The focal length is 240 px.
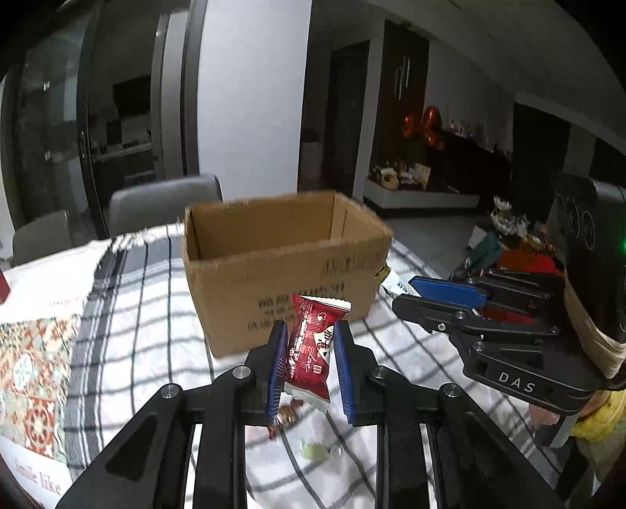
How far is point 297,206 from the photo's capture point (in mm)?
358

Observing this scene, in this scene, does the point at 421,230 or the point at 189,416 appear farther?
the point at 421,230

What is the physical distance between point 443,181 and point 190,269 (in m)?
3.256

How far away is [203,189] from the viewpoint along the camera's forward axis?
24.25 inches

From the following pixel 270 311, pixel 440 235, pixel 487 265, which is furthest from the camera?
pixel 440 235

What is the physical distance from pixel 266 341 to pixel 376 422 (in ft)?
0.803

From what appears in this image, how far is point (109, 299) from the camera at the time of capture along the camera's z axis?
33.1 cm

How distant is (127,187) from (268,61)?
8.825 feet

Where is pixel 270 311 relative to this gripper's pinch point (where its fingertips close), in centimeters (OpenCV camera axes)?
(-4.4, 1.6, 13.1)

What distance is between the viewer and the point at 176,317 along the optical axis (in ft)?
1.071

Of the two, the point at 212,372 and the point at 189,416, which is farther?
the point at 212,372

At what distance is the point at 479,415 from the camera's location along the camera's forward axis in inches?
2.00

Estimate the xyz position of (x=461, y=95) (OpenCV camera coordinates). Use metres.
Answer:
(2.020, -2.275, 2.120)

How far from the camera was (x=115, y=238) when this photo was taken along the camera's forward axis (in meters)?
0.501

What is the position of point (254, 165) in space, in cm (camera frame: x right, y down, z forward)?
(-31.8, -57.8, 127.7)

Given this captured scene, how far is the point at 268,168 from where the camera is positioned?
4.324ft

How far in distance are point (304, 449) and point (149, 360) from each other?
0.759 feet

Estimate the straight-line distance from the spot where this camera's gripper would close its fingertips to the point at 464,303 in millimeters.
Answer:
107

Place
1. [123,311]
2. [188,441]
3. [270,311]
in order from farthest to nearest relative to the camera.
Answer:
[123,311] → [270,311] → [188,441]

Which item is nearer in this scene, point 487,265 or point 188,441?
point 188,441

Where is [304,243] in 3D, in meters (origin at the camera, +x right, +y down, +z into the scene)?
(-0.009, -0.039, 0.404)

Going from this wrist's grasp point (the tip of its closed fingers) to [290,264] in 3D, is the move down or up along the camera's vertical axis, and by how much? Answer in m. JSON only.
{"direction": "up", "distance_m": 0.036}

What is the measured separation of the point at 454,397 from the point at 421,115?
3006 mm

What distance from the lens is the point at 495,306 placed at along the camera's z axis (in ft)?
0.438

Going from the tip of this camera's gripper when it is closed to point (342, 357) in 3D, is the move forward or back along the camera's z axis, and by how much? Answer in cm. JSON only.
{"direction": "back", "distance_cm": 4.0}

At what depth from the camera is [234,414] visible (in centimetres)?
5.9

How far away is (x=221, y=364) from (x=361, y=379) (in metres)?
0.252
